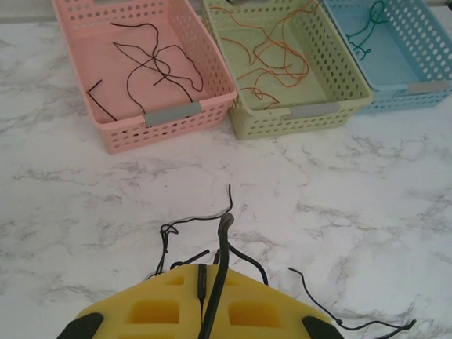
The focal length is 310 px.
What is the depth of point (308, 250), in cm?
43.3
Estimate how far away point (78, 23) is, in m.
0.535
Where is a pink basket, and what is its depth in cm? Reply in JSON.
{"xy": [175, 120], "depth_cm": 43.5}
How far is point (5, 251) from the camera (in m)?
0.390
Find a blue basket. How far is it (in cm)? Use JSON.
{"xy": [429, 86], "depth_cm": 48.7}
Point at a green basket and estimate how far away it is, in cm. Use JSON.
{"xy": [315, 110], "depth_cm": 43.6}
